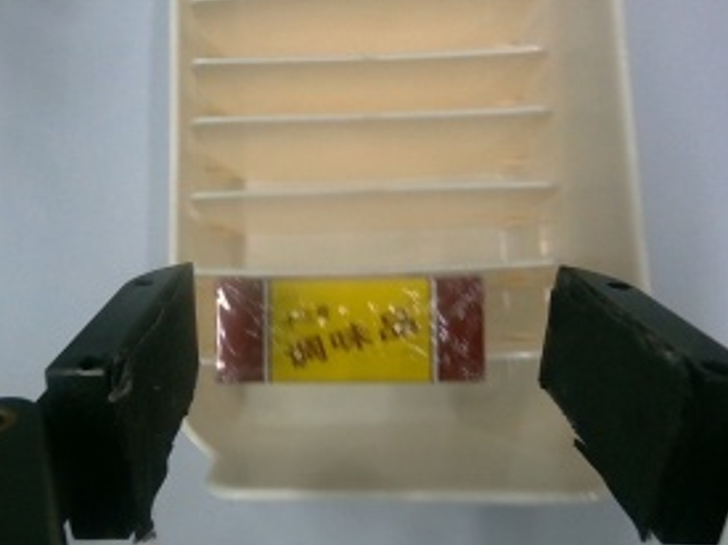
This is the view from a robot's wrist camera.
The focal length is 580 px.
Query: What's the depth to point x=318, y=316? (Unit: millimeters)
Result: approximately 124 millimeters
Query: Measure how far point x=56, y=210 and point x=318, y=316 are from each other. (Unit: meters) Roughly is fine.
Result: approximately 0.18 meters
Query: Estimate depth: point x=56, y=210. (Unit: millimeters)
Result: approximately 249 millimeters
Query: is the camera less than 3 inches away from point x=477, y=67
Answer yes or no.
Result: no
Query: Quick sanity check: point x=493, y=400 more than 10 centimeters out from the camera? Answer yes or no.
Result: yes
